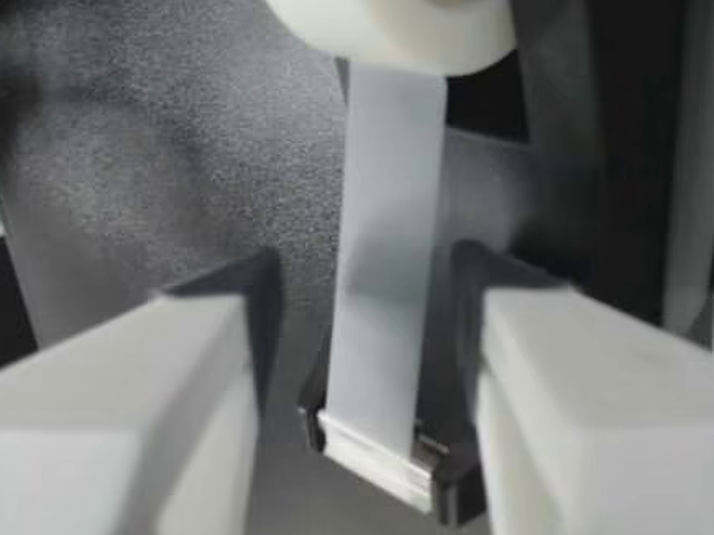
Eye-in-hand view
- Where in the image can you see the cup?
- The camera can't see the cup from here.
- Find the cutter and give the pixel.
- column 391, row 455
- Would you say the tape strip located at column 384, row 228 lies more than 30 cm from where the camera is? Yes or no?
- no
